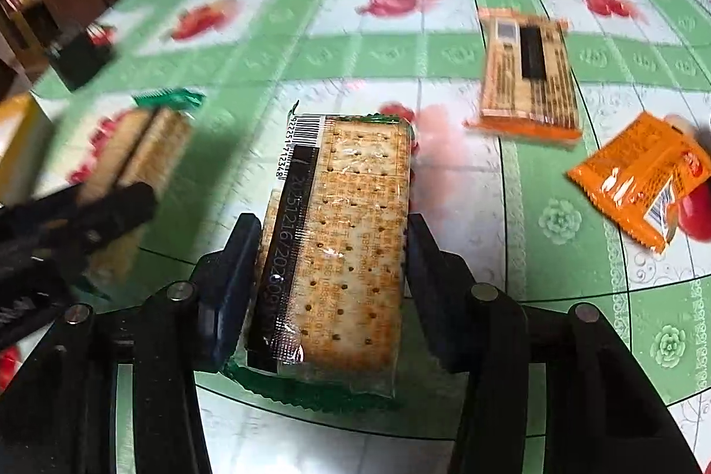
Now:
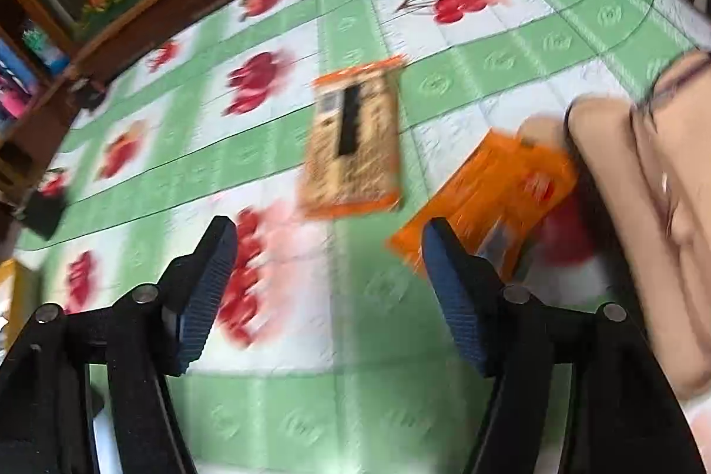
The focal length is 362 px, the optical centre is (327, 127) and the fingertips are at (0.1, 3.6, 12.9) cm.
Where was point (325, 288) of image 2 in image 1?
[496, 207]
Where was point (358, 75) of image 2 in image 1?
[533, 20]
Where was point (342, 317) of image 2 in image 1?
[513, 240]
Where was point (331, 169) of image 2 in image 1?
[520, 87]
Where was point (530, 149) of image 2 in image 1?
[680, 134]
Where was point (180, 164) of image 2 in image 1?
[292, 44]
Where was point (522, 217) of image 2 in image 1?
[683, 183]
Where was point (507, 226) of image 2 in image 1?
[672, 187]
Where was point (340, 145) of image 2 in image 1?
[522, 71]
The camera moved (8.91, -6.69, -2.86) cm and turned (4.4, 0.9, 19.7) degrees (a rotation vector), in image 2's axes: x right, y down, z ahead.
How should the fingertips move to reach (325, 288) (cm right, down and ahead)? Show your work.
Match in image 1: (496, 207)
Lens distortion: too large to triangulate
Estimated depth ≈ 18.4 cm
Right of the camera ≈ -0.1 cm
Down from the camera ≈ 8.8 cm
Offset = (right, down, depth) - fingertips = (-0.1, 8.8, 18.4) - (0.1, 3.6, 12.9) = (-0.2, 5.2, 5.5) cm
Between the fingers? no
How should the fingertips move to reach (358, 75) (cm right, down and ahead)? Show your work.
Match in image 1: (533, 20)
Lens distortion: too large to triangulate
Estimated depth ≈ 25.6 cm
Right of the camera = (x - centre x) * depth / focal length = (358 - 327) * 25.6 / 362 = 2.2 cm
Down from the camera = (y - centre y) * depth / focal length = (75 - 127) * 25.6 / 362 = -3.7 cm
Offset = (right, down, depth) - fingertips = (2.2, -3.7, 25.6) - (0.1, 3.6, 12.9) = (2.1, -7.3, 12.7) cm
Between the fingers? no
